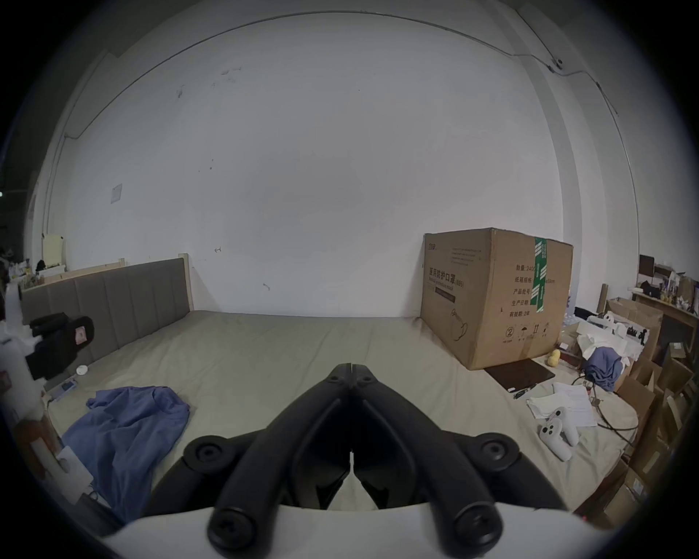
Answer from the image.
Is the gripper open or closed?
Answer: The gripper is closed, with its fingertips together.
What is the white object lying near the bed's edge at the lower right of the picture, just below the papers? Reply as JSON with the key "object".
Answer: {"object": "game controller"}
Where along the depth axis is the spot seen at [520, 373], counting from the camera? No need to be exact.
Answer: Around 53 centimetres
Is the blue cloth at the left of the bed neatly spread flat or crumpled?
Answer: The blue cloth is crumpled.
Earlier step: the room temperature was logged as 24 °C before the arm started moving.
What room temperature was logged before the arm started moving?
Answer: The logged room temperature was 24 °C.
